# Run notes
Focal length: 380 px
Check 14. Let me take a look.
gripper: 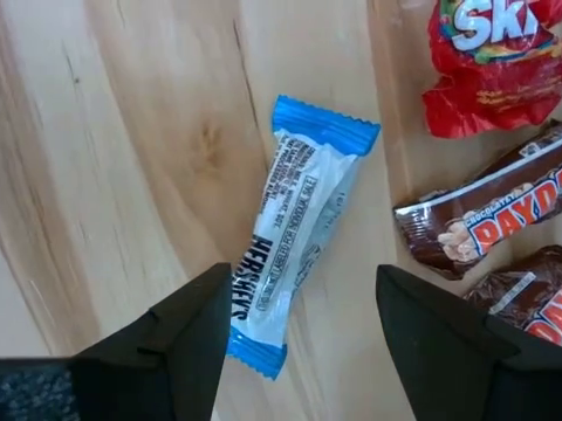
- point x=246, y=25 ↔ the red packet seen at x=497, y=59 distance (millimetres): 79
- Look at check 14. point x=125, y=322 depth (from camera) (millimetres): 125
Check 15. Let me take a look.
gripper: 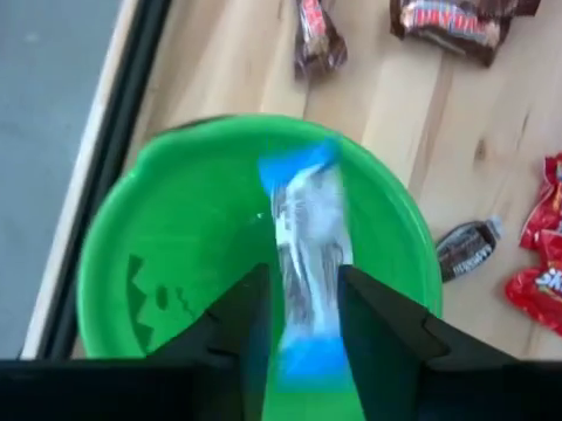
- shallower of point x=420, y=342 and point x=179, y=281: point x=420, y=342
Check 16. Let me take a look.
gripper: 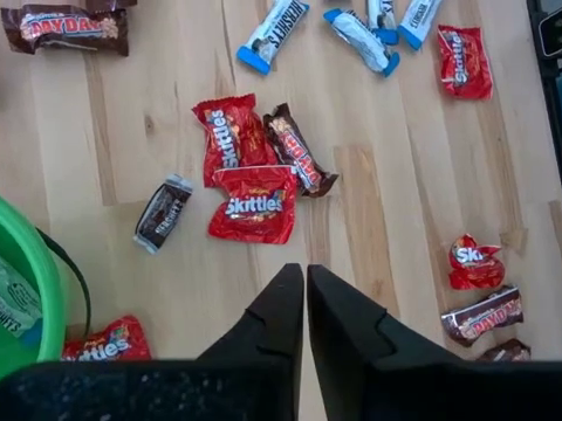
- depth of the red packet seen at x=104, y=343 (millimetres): 306
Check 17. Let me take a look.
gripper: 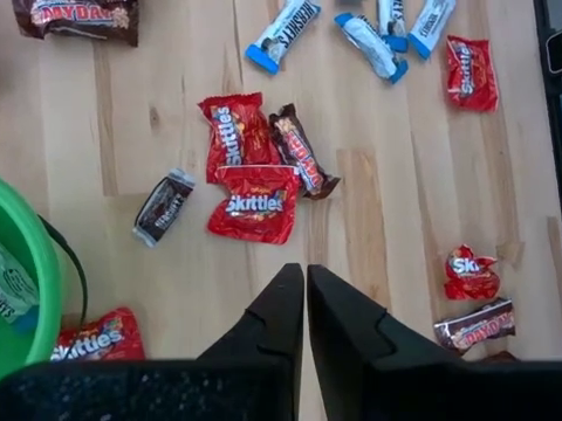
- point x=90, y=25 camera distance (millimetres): 311
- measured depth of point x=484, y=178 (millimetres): 423
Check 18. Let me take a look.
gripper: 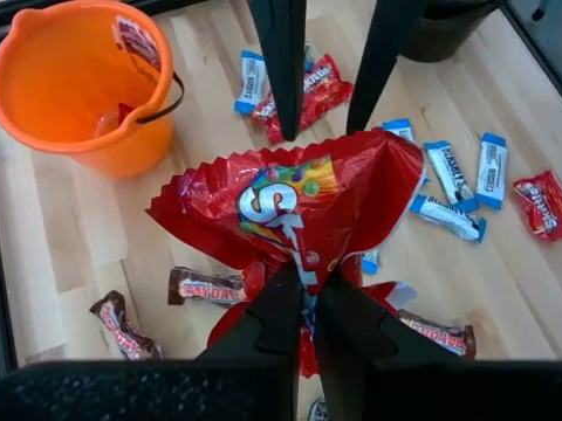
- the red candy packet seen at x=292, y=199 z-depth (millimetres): 88
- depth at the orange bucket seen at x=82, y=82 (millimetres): 436
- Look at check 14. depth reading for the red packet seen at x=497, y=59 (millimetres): 120
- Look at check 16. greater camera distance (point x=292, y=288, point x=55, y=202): point x=55, y=202
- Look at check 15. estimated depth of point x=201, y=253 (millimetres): 287
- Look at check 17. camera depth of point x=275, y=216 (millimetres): 349
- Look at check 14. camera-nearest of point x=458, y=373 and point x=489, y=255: point x=458, y=373
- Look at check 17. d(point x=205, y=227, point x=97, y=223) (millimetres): 91
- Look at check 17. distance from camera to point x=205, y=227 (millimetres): 343
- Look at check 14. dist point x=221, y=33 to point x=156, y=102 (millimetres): 29
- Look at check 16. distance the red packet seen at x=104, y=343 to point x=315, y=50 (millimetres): 335
